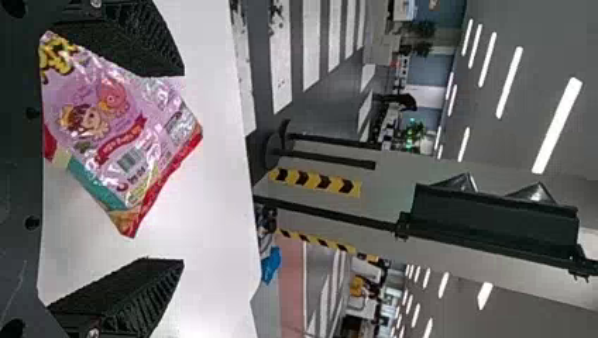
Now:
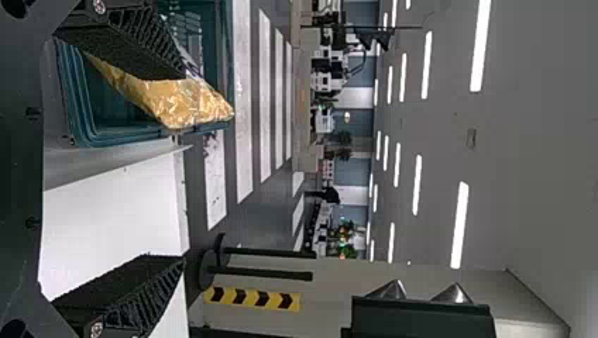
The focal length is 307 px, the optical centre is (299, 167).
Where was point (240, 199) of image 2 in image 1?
[306, 86]
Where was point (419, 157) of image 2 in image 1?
[520, 49]
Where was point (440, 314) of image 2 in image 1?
[514, 210]
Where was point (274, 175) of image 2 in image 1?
[342, 65]
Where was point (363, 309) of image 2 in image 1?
[426, 196]
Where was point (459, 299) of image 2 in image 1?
[540, 198]
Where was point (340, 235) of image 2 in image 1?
[407, 137]
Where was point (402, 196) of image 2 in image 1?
[486, 98]
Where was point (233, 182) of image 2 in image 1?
[299, 67]
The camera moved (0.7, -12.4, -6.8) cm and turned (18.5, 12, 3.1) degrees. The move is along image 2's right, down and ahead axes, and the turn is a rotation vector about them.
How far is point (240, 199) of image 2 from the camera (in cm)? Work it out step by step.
Match in image 1: (306, 86)
Lens distortion: small
Corrected for the turn = (306, 86) rotated by (-18.5, -12, -3.1) degrees = (240, 188)
Parallax in y = 188 - 199 = -11 px
Pixels from centre = 188 - 167 = 21 px
Depth = (focal length * move down - pixels from centre * move ahead) / parallax = (307 * (-12.4) - 21 * (-6.8)) / (-11) = (-3806.8 - (-142.8)) / (-11) = -3664 / (-11) = 333.1 cm
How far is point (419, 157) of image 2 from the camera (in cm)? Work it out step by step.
Match in image 1: (520, 49)
Lens distortion: small
Corrected for the turn = (520, 49) rotated by (-18.5, -12, -3.1) degrees = (421, 152)
Parallax in y = 152 - 157 = -5 px, too small to triangulate
Depth ~ 621.5 cm
